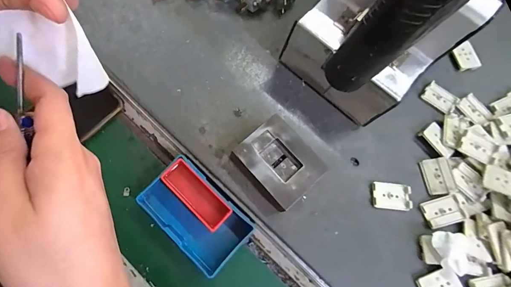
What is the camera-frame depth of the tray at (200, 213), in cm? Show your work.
Opposite edges: (156, 177), (234, 253)
Actual size across the view ~ 11.9 cm
Apparent size = sqrt((234 - 156)**2 + (253 - 177)**2) = 109 px
Focal length ~ 320 px
Distance from the camera = focal length * actual size / apparent size = 320 * 11.9 / 109 = 34.9 cm
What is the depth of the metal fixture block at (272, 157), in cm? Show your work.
Opposite edges: (251, 133), (306, 192)
Actual size across the view ~ 8.6 cm
Apparent size = sqrt((306 - 251)**2 + (192 - 133)**2) = 81 px
Distance from the camera = focal length * actual size / apparent size = 320 * 8.6 / 81 = 34.0 cm
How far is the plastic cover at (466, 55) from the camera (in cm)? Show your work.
Opposite edges: (461, 43), (475, 69)
Actual size across the view ~ 3.6 cm
Apparent size = sqrt((475 - 461)**2 + (69 - 43)**2) = 30 px
Distance from the camera = focal length * actual size / apparent size = 320 * 3.6 / 30 = 38.4 cm
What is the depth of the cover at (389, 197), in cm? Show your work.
Opposite edges: (371, 198), (412, 202)
Actual size across the view ~ 4.4 cm
Apparent size = sqrt((412 - 371)**2 + (202 - 198)**2) = 41 px
Distance from the camera = focal length * actual size / apparent size = 320 * 4.4 / 41 = 34.3 cm
